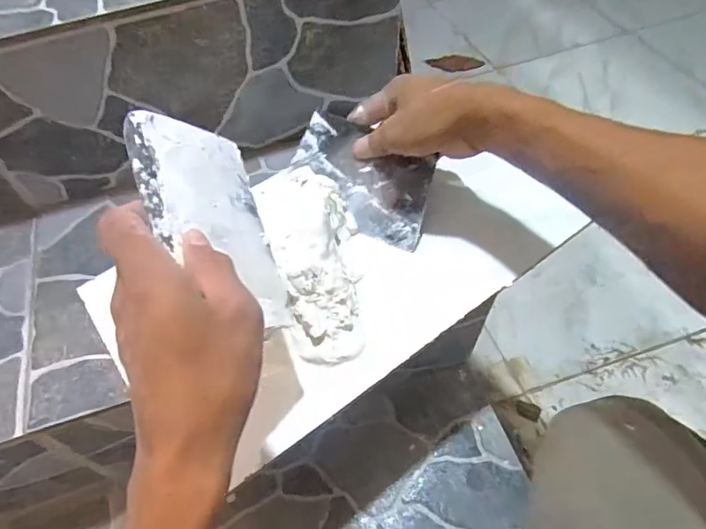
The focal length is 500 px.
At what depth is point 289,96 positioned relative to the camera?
0.499 m

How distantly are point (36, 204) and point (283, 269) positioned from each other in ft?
0.985

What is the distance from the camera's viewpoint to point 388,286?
1.376 ft

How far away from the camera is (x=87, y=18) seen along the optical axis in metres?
0.372

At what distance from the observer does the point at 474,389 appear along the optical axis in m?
0.788

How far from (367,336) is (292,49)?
274 mm

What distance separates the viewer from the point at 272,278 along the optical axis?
12.53 inches

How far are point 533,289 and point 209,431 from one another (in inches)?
31.85

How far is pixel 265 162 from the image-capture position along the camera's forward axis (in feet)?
1.735

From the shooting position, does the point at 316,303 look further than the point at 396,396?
No

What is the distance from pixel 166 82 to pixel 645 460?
1.600 feet

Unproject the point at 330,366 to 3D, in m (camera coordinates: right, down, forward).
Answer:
(-0.018, 0.077, 0.375)

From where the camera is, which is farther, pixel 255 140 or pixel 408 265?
pixel 255 140

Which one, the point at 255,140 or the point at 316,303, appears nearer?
the point at 316,303

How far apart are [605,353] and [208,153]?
75.8 centimetres

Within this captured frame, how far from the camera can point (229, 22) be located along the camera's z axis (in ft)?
1.355

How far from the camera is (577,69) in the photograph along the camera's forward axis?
1245mm

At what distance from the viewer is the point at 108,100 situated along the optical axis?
0.430 metres

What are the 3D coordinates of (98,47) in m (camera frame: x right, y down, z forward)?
(-0.207, -0.177, 0.389)

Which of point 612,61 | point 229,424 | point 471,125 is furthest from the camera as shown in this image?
point 612,61

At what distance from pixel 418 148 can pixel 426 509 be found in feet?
1.093

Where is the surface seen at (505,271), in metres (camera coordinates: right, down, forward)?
(0.125, 0.006, 0.421)

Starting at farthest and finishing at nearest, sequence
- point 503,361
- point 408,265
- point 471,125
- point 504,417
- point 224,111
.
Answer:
point 503,361
point 504,417
point 224,111
point 408,265
point 471,125
